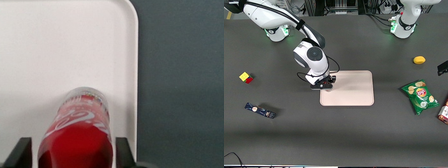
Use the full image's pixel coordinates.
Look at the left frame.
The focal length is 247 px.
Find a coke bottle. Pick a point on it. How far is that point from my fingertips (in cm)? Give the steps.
Where the fingertips would meet: pixel (70, 149), depth: about 15.5 cm
Coke bottle: pixel (73, 150), depth: about 14.8 cm
Ahead = object depth - fingertip depth = 14.8 - 15.5 = -0.7 cm
Right of the fingertips: about 0.2 cm
Down from the fingertips: about -0.2 cm
Total distance = sqrt(ahead^2 + right^2 + down^2) = sqrt((-0.7)^2 + 0.2^2 + (-0.2)^2) = 0.8 cm
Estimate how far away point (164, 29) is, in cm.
26.8
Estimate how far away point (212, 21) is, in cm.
26.5
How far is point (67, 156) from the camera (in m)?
0.144
